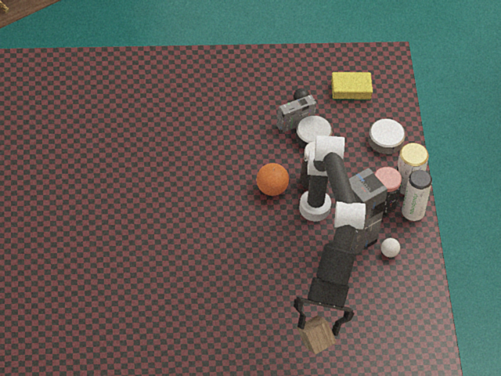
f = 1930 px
Measured from the camera, point x=70, y=101 is 458 cm away.
The box at x=295, y=113 sits 452 cm from the camera.
The estimated distance from the ball at x=390, y=247 to the can at x=411, y=162 is 20 cm.
Relative to the camera, point x=373, y=33 sits at a depth of 576 cm.
Measured from the camera, point x=382, y=170 is 439 cm away.
A straight line from the box at x=295, y=113 to point x=382, y=170 would be 27 cm long.
The Euclidean distance from point x=311, y=189 to point x=318, y=164 measures 16 cm.
In camera coordinates, the can at x=411, y=162 has a depth of 438 cm.
